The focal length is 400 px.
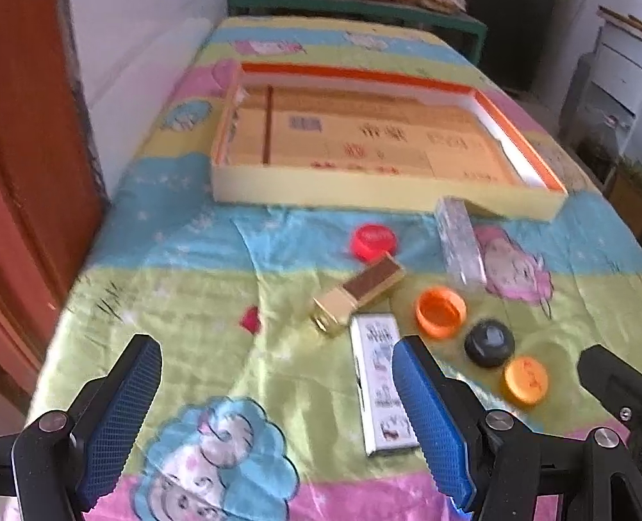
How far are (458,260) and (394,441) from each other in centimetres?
12.7

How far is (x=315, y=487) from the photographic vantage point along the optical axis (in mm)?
159

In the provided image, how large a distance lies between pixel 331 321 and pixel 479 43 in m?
1.25

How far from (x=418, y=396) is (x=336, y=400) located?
10.2 cm

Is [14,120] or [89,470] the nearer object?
[89,470]

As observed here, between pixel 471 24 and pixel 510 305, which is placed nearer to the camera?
pixel 510 305

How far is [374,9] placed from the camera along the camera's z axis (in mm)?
997

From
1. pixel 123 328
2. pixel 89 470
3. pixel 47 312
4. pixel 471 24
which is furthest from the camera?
pixel 471 24

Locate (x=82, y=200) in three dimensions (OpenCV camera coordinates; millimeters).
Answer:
(-161, -40, 231)

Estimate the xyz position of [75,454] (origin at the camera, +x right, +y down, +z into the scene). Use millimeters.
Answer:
(-47, 39, 60)

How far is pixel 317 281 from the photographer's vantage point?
0.24m

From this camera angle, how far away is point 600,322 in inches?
9.64

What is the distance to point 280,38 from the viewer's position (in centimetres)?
61.8

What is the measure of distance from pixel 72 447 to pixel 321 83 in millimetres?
455

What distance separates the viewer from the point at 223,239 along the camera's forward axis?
0.847 feet

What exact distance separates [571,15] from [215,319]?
104.02 inches

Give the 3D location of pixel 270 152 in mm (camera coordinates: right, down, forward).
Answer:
(-42, -93, 329)

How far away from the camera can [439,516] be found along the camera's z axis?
15.2 centimetres

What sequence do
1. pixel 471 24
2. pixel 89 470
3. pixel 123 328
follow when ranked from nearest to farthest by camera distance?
pixel 89 470 → pixel 123 328 → pixel 471 24

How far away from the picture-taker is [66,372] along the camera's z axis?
0.17m

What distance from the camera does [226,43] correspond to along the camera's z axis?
1.914ft

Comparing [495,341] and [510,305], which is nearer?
[495,341]

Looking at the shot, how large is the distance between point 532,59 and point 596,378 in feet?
8.38
